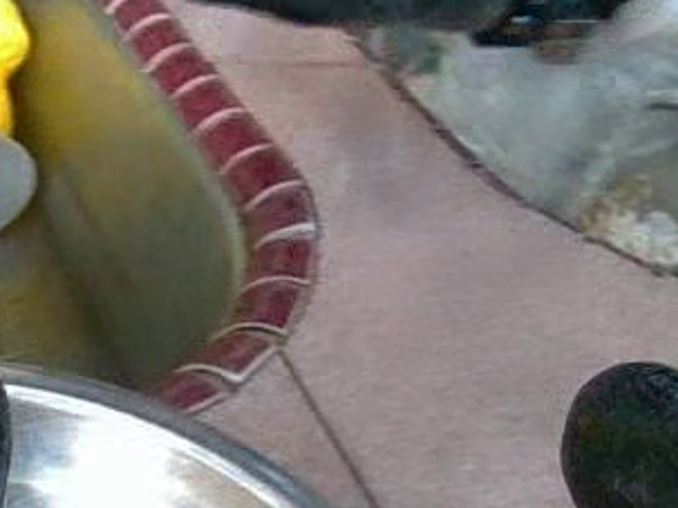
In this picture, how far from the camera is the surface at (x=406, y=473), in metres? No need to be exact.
0.18 metres.
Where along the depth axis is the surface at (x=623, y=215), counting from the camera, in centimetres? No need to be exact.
59 centimetres.
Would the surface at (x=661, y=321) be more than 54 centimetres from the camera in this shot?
No.
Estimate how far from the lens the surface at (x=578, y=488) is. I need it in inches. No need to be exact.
4 inches.
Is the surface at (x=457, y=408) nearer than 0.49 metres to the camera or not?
Yes.
